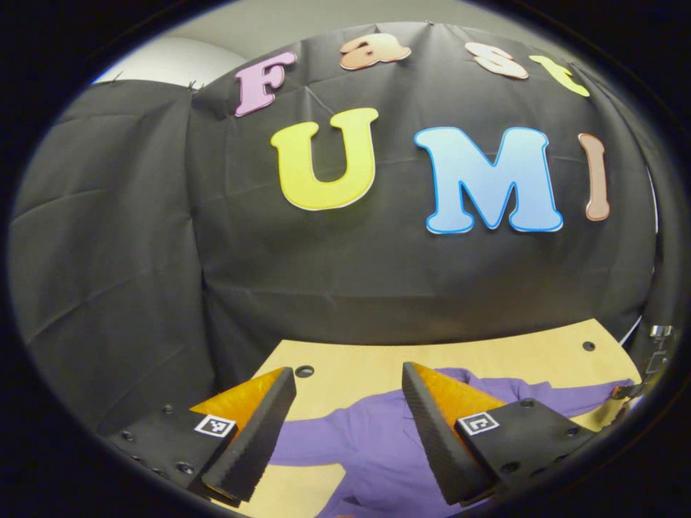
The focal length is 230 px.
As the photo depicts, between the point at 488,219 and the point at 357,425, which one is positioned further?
the point at 488,219

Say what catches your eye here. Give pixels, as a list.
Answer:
- purple shirt (370, 445)

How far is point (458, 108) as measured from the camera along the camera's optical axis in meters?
0.492

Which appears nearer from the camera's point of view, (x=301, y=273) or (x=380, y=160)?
(x=380, y=160)

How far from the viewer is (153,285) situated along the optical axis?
2.289 ft

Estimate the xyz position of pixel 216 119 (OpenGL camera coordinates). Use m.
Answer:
(-0.587, 0.723, -0.737)

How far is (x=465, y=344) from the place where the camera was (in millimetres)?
623

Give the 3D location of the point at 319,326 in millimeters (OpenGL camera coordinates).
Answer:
(-94, -282, -805)

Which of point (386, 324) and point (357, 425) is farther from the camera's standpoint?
point (386, 324)

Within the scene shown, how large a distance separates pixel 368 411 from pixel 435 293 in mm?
427

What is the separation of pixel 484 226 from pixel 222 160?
984 mm

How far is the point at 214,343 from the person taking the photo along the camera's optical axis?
983 mm

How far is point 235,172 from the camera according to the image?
0.764 meters

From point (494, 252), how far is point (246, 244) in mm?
842

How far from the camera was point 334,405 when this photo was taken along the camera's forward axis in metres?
0.465

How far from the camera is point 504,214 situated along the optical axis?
534 mm

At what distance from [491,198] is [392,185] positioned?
0.291m

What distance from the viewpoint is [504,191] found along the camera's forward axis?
0.517 m
